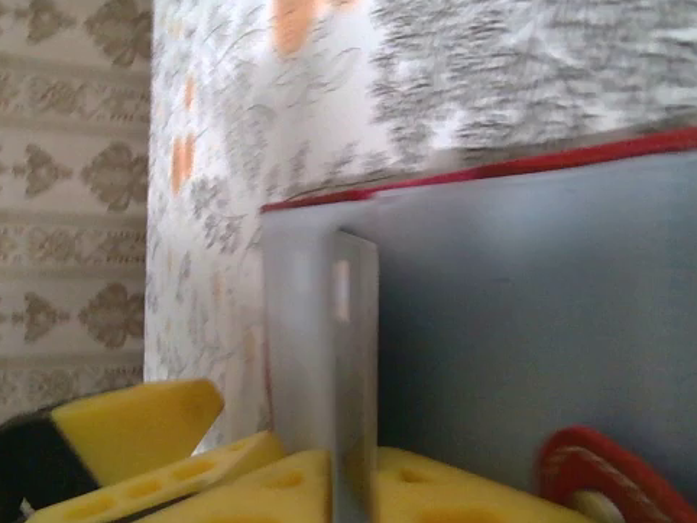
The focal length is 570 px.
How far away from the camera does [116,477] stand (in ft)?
0.702

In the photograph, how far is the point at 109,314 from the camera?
22.73 inches

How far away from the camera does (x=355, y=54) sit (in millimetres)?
144

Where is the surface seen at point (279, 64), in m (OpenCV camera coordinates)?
(-0.024, -0.069, 0.195)

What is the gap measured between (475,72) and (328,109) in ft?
0.207

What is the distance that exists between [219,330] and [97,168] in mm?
365

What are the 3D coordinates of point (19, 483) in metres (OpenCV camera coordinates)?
(-0.117, 0.079, 0.198)

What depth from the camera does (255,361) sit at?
0.218m

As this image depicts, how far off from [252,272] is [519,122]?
0.486 ft

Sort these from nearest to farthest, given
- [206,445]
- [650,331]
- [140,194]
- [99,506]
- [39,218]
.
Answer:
[650,331] < [99,506] < [206,445] < [39,218] < [140,194]

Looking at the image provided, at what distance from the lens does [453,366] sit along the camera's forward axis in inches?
3.60

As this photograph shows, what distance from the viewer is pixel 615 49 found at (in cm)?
7.5

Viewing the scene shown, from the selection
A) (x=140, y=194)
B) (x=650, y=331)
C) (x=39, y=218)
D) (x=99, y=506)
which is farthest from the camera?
(x=140, y=194)

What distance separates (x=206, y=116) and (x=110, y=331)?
0.364 metres

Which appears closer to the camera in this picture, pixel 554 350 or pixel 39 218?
pixel 554 350

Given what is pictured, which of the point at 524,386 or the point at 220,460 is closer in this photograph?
the point at 524,386

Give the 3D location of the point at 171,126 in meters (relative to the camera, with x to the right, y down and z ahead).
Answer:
(-0.125, -0.095, 0.396)

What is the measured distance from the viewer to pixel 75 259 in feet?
1.827

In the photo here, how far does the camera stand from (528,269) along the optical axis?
0.077 metres

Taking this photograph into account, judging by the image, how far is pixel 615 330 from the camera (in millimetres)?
66

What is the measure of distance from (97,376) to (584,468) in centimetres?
59.5

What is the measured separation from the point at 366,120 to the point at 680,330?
95 mm

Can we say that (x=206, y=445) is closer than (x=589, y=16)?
No
